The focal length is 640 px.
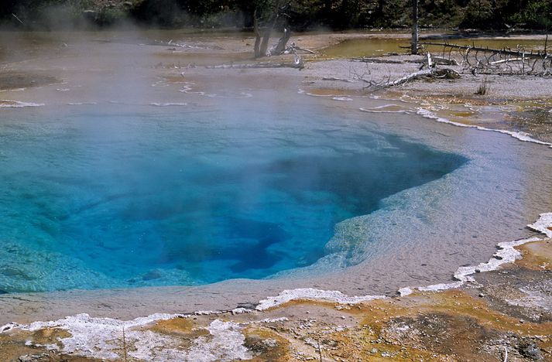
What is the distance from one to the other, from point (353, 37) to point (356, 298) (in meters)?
20.1

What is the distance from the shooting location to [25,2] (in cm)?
2658

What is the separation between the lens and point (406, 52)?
17156 mm

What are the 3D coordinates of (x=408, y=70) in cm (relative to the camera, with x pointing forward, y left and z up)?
(1338, -277, 233)

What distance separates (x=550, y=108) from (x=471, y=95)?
1406 mm

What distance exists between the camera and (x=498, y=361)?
3027 millimetres

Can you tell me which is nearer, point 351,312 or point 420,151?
point 351,312

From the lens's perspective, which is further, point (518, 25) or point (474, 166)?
point (518, 25)

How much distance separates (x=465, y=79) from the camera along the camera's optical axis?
38.9 ft

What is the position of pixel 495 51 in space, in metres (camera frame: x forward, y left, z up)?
(13.85, -4.75, 2.81)

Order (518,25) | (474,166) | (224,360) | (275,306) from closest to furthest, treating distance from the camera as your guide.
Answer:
(224,360), (275,306), (474,166), (518,25)

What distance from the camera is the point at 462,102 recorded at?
975cm

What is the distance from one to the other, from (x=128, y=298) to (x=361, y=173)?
3.59 metres

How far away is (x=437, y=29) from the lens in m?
25.3

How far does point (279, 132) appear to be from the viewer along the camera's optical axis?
8.16m

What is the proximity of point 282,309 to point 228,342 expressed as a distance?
49 centimetres

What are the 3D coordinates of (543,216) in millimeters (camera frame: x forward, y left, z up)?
(5008, -2101, -282)

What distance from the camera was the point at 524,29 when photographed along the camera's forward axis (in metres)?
23.1

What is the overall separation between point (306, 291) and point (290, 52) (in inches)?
554

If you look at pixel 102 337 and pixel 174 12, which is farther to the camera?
pixel 174 12

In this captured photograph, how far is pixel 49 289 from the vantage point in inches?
175

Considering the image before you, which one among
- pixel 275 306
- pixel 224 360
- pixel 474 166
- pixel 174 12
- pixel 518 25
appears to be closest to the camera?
pixel 224 360

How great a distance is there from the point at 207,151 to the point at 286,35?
9.67 metres
